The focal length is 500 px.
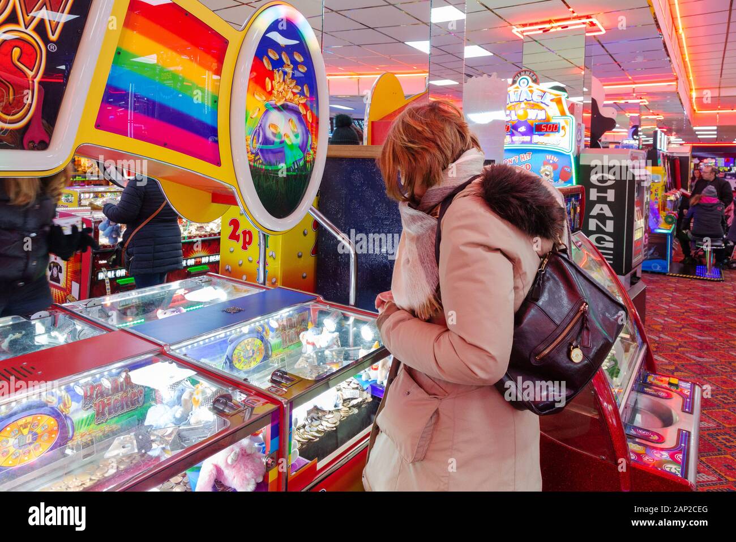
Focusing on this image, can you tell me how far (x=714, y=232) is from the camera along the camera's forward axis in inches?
311

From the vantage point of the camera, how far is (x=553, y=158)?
14.0 ft

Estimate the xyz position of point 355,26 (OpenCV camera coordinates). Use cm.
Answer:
(-18, -362, 749)

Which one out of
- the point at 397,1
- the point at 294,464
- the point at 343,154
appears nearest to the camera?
the point at 294,464

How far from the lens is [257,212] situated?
145 cm

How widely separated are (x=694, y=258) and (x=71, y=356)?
9.32 m

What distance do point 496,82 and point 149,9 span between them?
1696 millimetres

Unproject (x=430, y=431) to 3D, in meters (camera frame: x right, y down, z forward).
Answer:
(0.15, 0.38, 1.20)

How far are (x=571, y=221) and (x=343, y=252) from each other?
1.19 m

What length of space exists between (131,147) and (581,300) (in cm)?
108

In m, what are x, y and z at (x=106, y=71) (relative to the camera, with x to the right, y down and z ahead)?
(-0.53, -0.41, 1.03)

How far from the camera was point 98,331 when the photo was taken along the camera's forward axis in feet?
5.60

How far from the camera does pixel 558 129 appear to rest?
169 inches

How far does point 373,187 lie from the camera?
240cm

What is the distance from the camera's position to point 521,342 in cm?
113

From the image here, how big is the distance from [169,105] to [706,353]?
16.1 ft

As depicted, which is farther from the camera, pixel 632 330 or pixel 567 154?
pixel 567 154

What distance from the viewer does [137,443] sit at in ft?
4.11

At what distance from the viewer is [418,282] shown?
47.6 inches

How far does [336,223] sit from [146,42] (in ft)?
4.82
